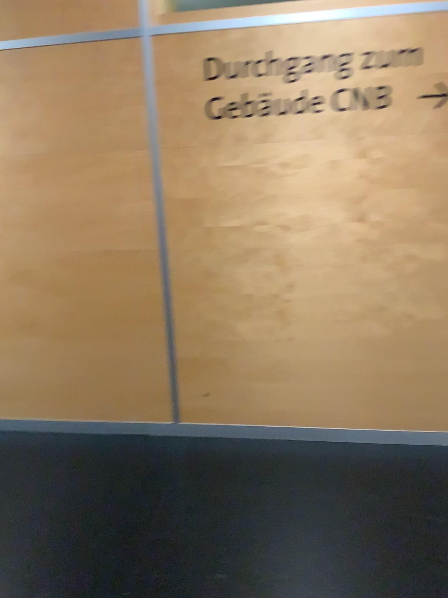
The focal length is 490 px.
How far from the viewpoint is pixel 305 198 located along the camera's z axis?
2395 millimetres

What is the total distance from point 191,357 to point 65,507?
3.07 feet

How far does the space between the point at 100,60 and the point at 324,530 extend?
2.32m

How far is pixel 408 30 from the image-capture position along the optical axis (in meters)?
2.15

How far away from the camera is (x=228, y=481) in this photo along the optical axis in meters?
2.37

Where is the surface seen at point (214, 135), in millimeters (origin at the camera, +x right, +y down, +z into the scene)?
(-40, -752, 2371)

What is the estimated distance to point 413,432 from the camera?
2629mm

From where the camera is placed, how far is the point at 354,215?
2.38 metres

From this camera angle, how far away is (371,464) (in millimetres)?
2455

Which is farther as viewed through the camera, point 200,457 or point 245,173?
point 200,457

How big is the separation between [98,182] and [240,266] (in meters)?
0.84

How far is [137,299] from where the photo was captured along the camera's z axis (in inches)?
104

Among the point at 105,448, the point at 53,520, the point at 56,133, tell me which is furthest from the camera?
the point at 105,448

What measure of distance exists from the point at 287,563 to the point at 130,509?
737mm

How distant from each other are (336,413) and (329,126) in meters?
1.47

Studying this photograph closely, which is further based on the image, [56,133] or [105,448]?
[105,448]

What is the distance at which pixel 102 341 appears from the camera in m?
2.73

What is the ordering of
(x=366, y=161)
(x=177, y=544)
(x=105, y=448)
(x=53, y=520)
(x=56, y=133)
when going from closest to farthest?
1. (x=177, y=544)
2. (x=53, y=520)
3. (x=366, y=161)
4. (x=56, y=133)
5. (x=105, y=448)

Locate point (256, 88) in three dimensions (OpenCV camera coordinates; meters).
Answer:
(0.16, -0.94, 2.29)

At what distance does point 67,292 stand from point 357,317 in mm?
1538

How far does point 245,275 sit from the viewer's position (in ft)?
8.30

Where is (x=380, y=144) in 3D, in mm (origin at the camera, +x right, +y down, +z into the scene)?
(728, -682, 2287)
